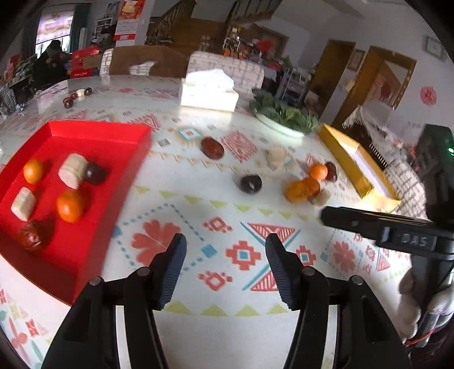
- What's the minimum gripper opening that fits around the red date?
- My estimate is 3 centimeters.
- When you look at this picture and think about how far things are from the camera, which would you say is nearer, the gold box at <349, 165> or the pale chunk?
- Looks like the pale chunk.
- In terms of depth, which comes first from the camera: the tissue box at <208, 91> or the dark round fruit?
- The dark round fruit, I think.
